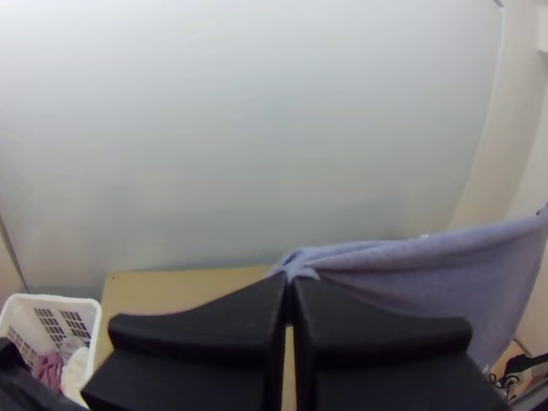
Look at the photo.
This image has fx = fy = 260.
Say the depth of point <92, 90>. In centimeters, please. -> From the lens, point <92, 90> is about 44.9 centimeters away.
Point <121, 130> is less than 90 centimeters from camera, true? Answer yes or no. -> yes
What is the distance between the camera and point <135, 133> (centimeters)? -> Point <135, 133> appears at a camera distance of 53.5 centimeters.
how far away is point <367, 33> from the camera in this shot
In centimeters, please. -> In camera coordinates, point <367, 33> has a depth of 55.5 centimeters.
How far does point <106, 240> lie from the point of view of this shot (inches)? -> Point <106, 240> is at a depth of 24.8 inches.
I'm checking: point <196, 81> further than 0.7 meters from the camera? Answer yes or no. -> no
